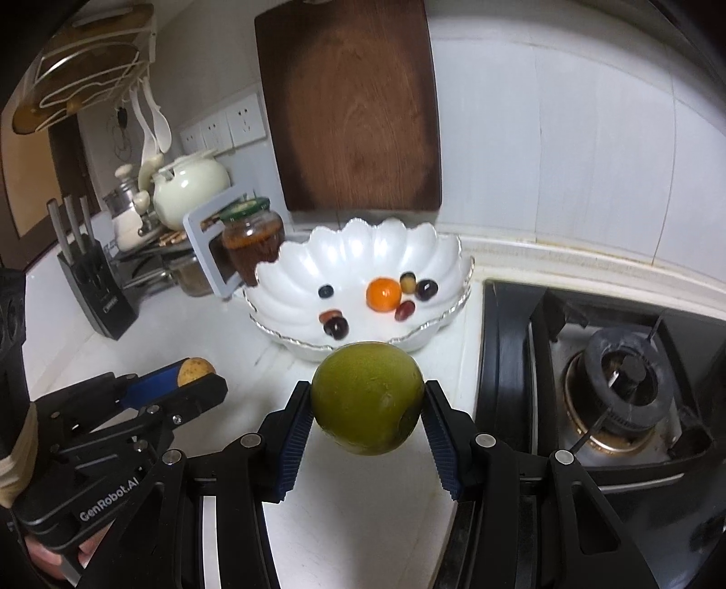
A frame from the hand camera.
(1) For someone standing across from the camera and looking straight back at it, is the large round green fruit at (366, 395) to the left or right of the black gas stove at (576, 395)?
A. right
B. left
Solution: A.
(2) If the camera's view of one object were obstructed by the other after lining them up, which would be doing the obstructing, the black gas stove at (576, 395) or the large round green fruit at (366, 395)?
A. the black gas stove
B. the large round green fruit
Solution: B.
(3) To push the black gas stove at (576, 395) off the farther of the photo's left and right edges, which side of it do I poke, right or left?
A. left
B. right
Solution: B.
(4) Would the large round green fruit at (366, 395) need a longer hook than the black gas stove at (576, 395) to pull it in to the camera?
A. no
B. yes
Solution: A.
